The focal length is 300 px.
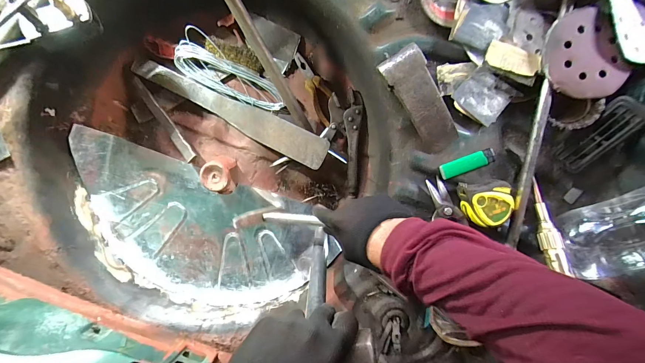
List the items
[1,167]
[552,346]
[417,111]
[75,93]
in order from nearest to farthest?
1. [552,346]
2. [417,111]
3. [1,167]
4. [75,93]

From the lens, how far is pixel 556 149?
1.494ft

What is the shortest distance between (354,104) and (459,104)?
0.190 metres

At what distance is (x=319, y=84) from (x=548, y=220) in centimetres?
43.4

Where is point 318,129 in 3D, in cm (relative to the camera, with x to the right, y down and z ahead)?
(-0.8, -10.3, 59.3)

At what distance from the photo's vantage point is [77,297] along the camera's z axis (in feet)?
1.642

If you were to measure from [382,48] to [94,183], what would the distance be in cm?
60.1

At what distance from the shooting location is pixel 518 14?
1.405 ft

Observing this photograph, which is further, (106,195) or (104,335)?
(106,195)

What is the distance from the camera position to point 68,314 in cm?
43.7

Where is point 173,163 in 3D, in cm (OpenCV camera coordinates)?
(-29.9, -3.6, 59.2)

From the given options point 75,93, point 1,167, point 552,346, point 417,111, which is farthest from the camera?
point 75,93

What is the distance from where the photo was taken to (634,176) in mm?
414

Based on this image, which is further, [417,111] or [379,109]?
[379,109]

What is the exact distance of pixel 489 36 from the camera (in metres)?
0.419

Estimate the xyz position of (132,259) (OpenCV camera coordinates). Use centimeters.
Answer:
(-38.8, 15.9, 60.2)

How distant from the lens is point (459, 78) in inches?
17.22

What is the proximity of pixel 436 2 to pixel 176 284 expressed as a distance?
0.694 meters

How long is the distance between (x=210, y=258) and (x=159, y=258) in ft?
0.343

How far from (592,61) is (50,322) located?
82.4cm

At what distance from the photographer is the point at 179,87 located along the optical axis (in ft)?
1.899

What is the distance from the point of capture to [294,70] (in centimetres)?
58.3
